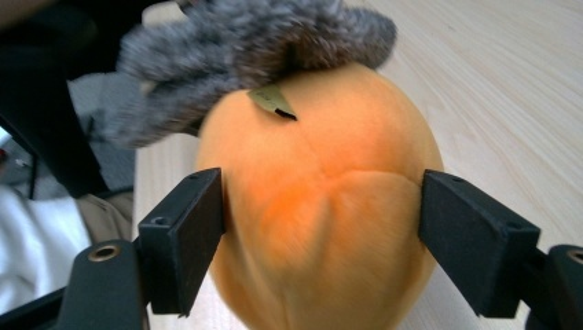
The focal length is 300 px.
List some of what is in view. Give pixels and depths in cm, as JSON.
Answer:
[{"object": "cloth", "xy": [241, 47], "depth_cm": 9.5}, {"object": "fruit", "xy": [323, 171], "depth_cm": 8.3}]

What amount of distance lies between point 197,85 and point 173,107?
0.050 feet

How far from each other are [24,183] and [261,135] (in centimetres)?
141.2

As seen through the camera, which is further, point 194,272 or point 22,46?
point 22,46

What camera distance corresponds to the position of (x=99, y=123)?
1310 millimetres

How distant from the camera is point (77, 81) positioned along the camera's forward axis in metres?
1.524

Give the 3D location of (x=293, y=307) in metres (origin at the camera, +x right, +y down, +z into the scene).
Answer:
(0.001, 0.039, 0.081)

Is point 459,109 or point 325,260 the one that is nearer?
point 325,260

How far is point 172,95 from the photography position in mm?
132

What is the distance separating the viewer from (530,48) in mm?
299

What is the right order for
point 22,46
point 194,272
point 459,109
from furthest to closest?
1. point 22,46
2. point 459,109
3. point 194,272

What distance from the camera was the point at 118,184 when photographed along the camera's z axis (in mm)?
1086

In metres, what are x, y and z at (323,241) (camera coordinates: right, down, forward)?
(0.009, 0.020, 0.078)

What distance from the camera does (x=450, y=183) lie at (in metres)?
0.083

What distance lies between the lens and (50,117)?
0.371 m

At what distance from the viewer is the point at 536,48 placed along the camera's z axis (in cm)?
29.8

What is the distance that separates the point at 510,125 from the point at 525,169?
0.045 metres

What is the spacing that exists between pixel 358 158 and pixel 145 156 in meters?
0.213
